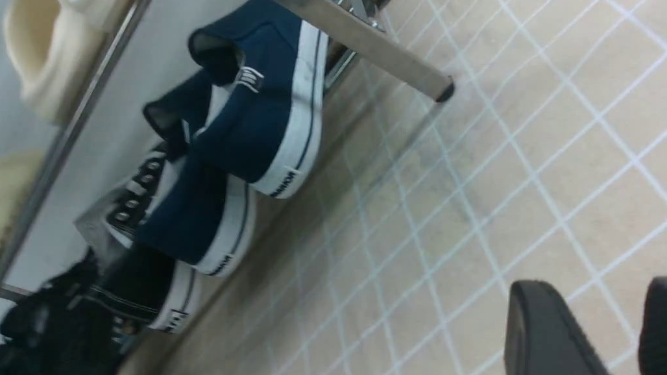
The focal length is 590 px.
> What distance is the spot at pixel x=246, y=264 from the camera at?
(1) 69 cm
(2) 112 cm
1
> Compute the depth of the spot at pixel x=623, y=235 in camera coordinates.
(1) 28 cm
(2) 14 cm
1
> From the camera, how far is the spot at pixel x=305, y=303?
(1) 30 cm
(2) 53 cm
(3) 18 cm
2
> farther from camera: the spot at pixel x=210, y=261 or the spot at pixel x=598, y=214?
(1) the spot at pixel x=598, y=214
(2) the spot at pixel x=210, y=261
2
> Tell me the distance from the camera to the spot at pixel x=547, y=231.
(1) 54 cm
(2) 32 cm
2
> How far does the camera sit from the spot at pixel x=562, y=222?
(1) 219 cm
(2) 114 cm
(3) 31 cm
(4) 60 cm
3
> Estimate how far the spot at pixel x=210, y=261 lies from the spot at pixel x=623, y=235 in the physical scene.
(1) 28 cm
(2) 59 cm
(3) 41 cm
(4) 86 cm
1
